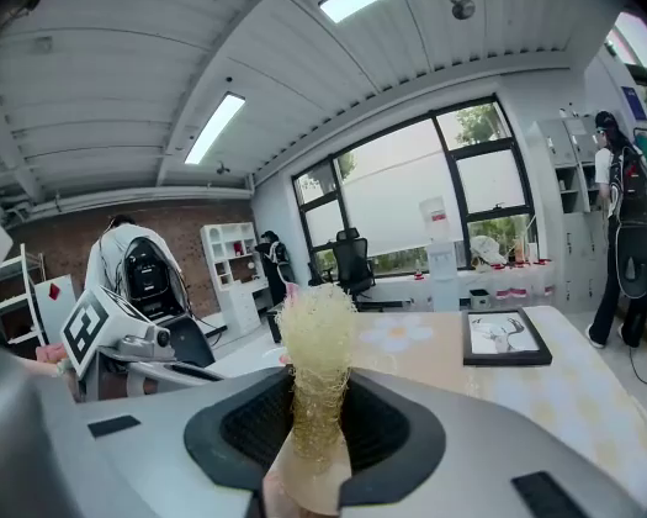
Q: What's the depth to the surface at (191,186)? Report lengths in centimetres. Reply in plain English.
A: From the lens, the surface at (191,186) is about 276.2 centimetres away.
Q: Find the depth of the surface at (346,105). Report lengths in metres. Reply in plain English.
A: From the lens, the surface at (346,105) is about 2.269 metres away.
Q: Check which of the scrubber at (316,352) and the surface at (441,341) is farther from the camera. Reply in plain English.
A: Checking the scrubber at (316,352) against the surface at (441,341), the farther from the camera turns out to be the surface at (441,341).
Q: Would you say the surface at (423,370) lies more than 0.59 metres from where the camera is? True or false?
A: False.
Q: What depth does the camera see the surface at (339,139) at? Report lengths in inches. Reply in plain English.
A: Seen from the camera, the surface at (339,139) lies at a depth of 106.0 inches.
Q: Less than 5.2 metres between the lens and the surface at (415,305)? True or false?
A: True.
